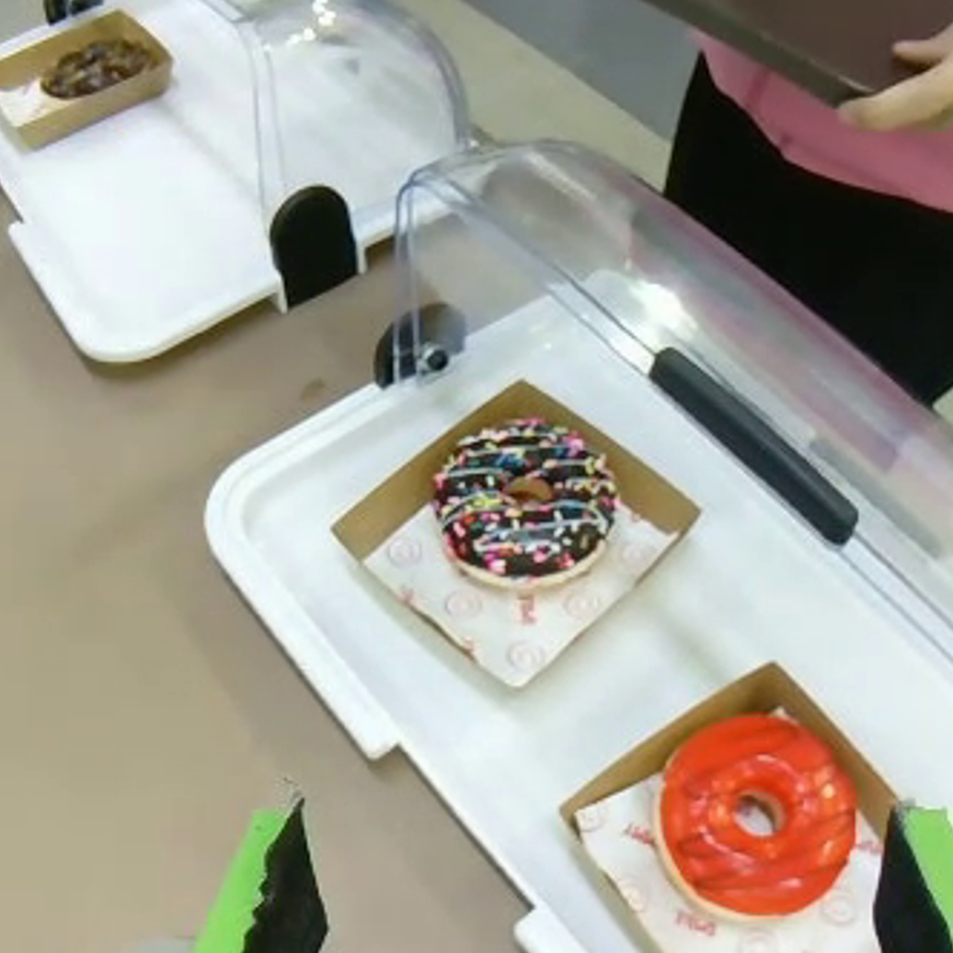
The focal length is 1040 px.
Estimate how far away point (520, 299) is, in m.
0.605
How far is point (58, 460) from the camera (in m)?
0.554
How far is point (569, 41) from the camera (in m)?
2.347
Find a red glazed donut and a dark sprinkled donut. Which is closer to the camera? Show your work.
Red glazed donut: pixel (762, 764), depth: about 45.0 cm
Dark sprinkled donut: pixel (526, 495), depth: about 52.0 cm
Comparison: 45.0 < 52.0
Answer: red glazed donut
